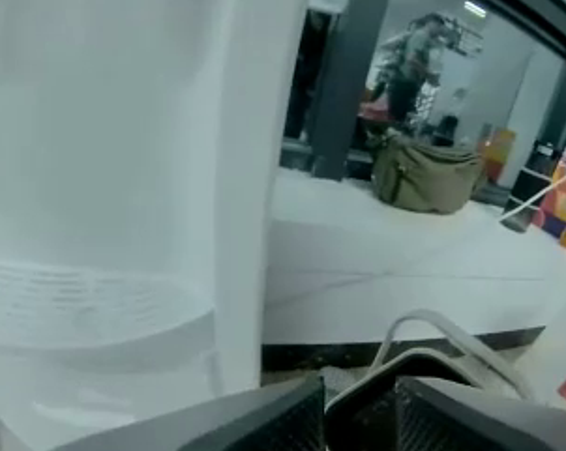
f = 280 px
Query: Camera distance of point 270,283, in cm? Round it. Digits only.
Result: 50
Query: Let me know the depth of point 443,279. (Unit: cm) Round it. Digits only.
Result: 52
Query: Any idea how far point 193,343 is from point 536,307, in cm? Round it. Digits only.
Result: 90
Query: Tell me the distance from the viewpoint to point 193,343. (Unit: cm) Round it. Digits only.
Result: 17
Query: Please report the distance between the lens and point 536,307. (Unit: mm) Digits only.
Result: 583
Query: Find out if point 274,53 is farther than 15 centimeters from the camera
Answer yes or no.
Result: No.
